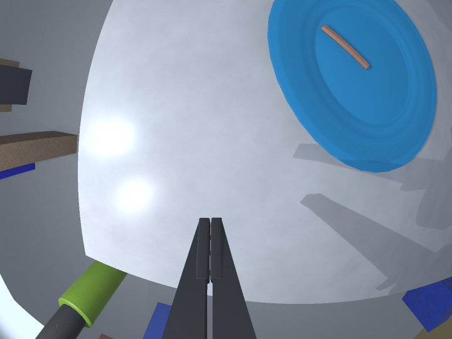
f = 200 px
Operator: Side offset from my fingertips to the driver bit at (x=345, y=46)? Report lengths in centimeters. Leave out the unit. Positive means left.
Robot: -13.4
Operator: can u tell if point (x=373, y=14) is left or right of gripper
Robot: right
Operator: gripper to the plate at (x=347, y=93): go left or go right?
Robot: right
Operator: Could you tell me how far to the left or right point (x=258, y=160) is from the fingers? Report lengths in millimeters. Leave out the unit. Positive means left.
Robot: -42
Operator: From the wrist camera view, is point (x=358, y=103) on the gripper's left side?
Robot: no
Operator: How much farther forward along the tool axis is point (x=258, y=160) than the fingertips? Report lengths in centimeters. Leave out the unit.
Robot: 7.6
